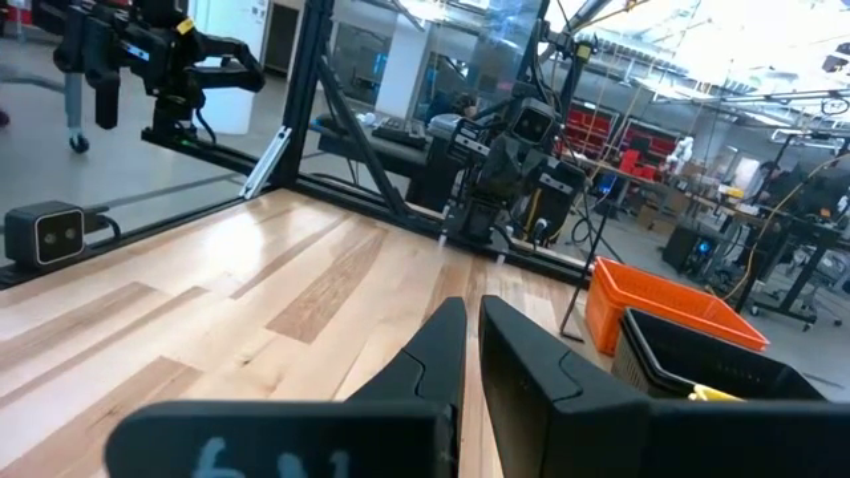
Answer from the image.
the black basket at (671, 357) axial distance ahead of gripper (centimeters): 24.2
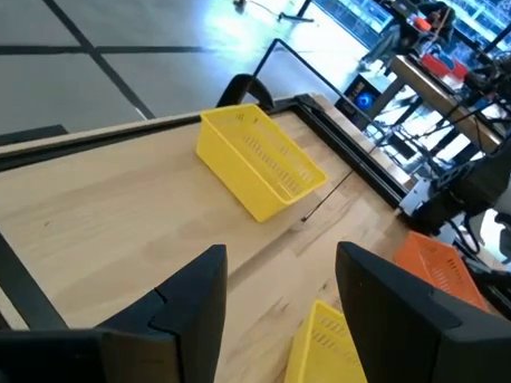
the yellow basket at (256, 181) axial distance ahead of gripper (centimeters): 31.2
